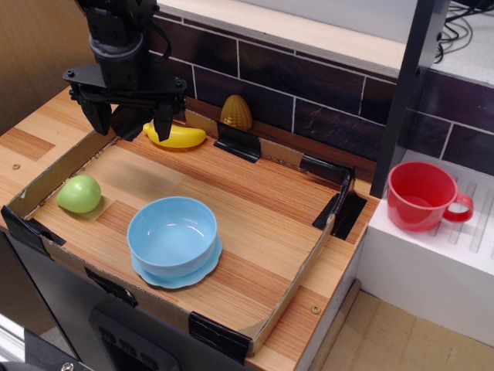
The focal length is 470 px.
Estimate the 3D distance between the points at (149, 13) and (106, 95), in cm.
9.1
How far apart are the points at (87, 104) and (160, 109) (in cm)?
6.2
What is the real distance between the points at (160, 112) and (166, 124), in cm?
1.6
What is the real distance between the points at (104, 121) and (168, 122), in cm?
6.5
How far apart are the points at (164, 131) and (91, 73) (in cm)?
7.9
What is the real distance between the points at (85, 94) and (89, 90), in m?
0.006
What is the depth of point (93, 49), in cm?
34.9
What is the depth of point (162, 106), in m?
0.403
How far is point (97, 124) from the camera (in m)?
0.428
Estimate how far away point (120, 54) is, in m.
0.348
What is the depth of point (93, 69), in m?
0.398
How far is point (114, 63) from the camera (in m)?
0.365
